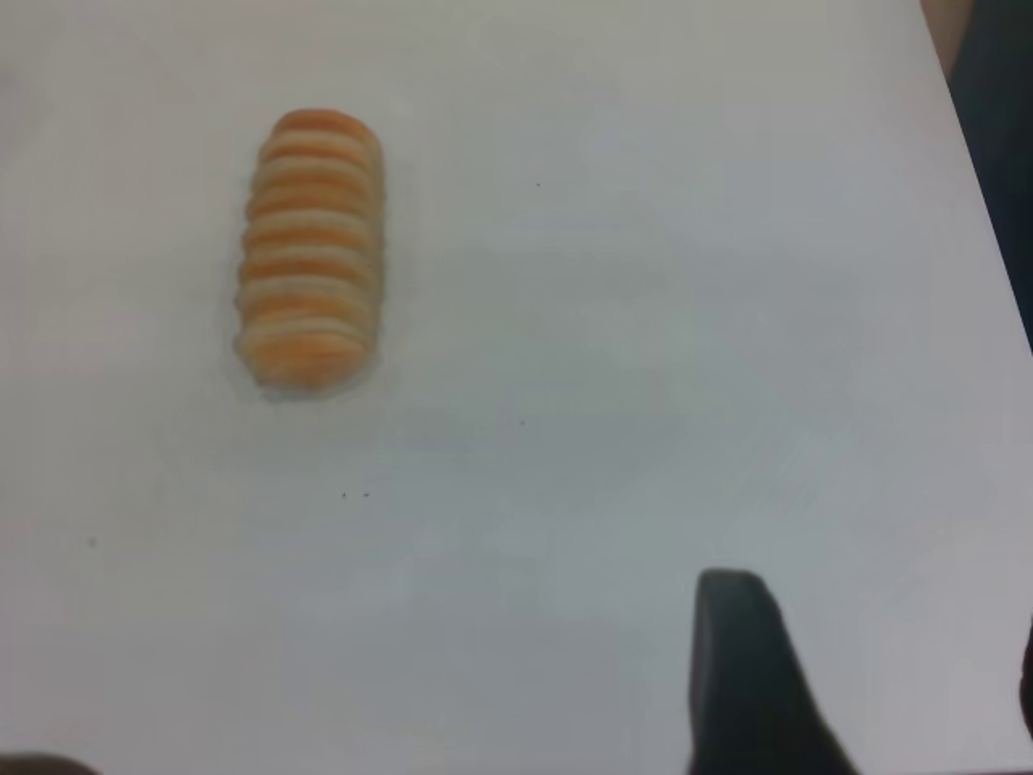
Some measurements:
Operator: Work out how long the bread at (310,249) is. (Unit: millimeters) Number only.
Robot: 139
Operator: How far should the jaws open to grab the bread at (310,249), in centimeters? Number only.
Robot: 6.4
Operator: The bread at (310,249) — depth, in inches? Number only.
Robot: 17.3
